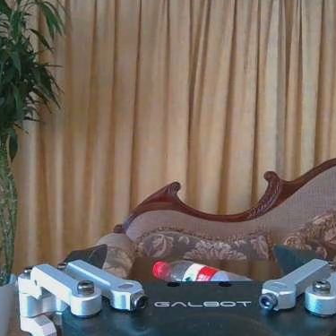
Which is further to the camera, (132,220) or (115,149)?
(115,149)

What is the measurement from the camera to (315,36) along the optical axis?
2.503 meters

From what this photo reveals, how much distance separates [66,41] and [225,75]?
114.8cm

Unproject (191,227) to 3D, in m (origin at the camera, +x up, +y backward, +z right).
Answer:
(-0.329, -1.937, 0.128)

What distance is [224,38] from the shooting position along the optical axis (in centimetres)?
250.5

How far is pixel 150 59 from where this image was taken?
251.6 cm

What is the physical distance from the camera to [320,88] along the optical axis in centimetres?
253.3

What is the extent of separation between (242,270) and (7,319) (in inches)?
66.62

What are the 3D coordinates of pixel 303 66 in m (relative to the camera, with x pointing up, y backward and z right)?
(0.726, -2.512, 0.976)

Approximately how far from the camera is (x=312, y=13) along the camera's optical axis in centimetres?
249.7

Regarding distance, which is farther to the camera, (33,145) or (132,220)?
(33,145)

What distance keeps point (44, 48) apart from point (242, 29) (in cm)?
140.5

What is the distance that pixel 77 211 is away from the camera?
256.5 centimetres

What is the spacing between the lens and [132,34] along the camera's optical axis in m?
2.502

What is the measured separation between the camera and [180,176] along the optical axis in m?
2.517

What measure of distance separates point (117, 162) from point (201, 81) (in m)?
0.833
